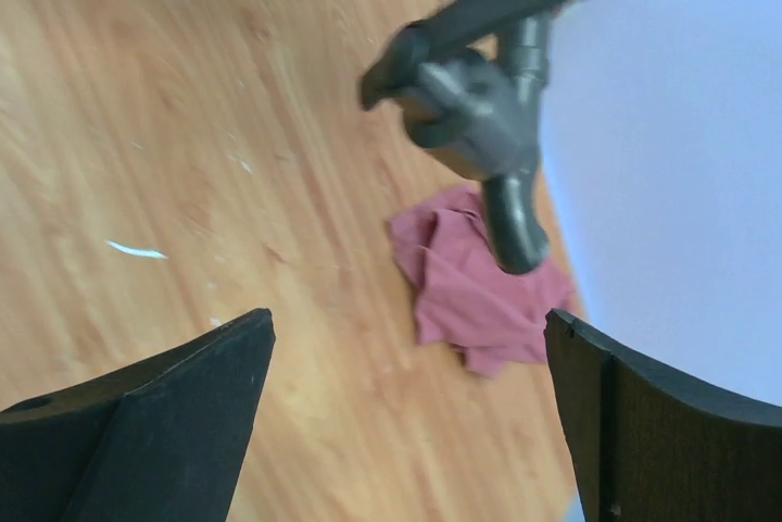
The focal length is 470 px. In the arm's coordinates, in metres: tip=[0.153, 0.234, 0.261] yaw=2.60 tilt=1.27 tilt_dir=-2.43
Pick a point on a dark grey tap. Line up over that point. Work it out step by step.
Dark grey tap: at (476, 104)
Where the gripper would land: (162, 353)
Offset right in the image ≈ -0.021 m (measured in the arm's xy plane; from this camera angle, the point appears right of the landing spot)
Offset up in the image ≈ 0.047 m
Image right, in the arm's axes = (cos(yaw), sin(yaw)) = (cos(2.60), sin(2.60)) = (-0.857, 0.516)
Image up, in the arm's axes = (-sin(yaw), cos(yaw)) = (-0.516, -0.857)
Move = offset right × image right + offset up × image up = -0.021 × (-0.857, 0.516) + 0.047 × (-0.516, -0.857) = (-0.006, -0.051) m
Target = tip + move = (0.153, 0.234) + (-0.006, -0.051) = (0.147, 0.183) m
Distance to move = √((-0.006)² + (-0.051)²) = 0.051 m
Already lined up (within 0.02 m)? 0.051 ≥ 0.02, so no
